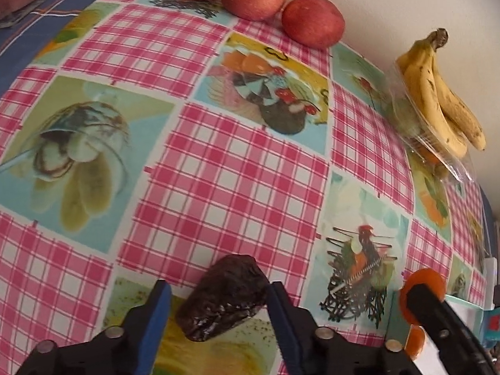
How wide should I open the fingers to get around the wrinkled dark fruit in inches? 1.3
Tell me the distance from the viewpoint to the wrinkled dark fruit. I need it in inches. 4.6
